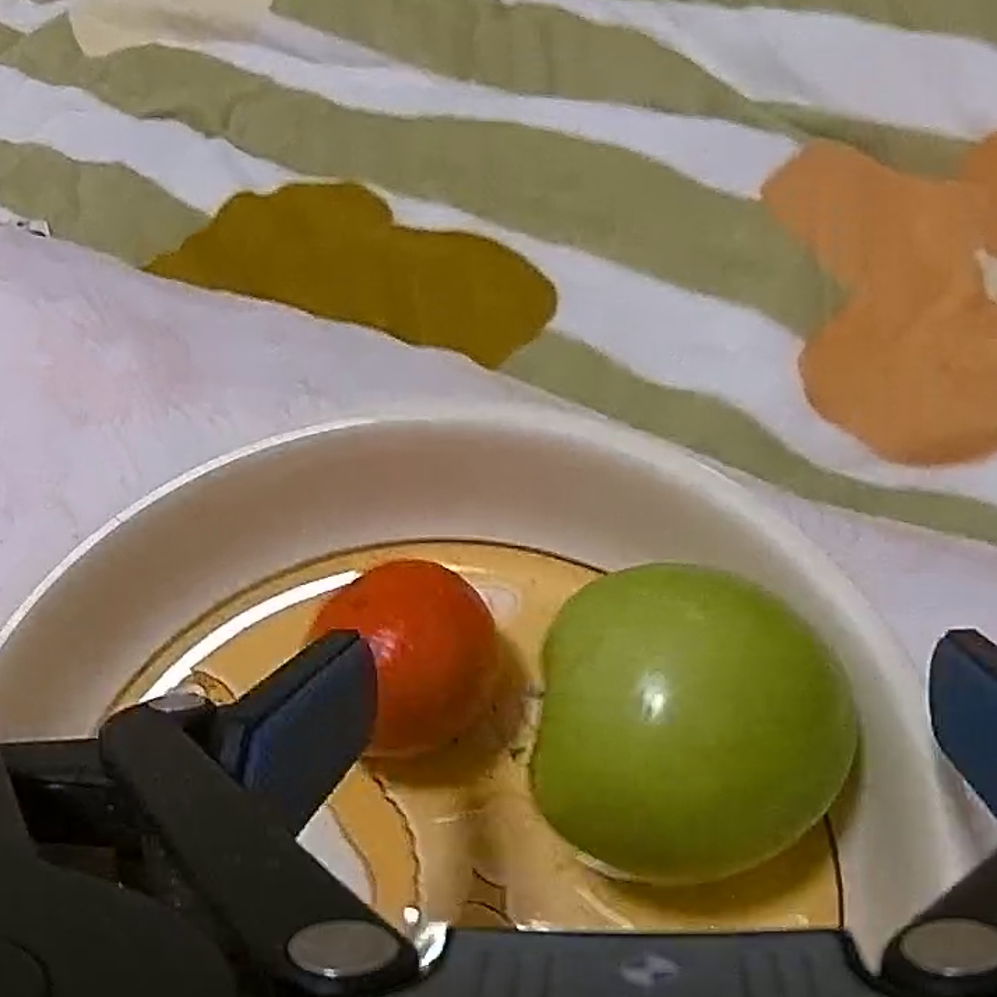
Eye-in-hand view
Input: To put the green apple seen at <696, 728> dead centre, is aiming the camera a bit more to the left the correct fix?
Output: no
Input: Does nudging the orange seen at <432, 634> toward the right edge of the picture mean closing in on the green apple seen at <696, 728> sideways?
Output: yes
